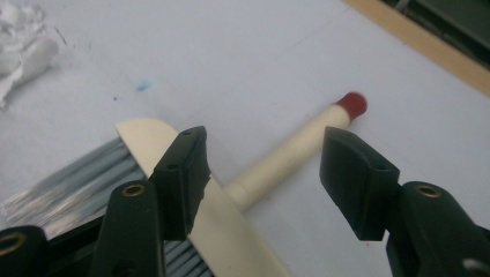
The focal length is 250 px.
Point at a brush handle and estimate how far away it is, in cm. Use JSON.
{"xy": [255, 181], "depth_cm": 17.7}
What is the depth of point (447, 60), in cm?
31.1
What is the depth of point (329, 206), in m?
0.18
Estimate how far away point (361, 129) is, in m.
0.22
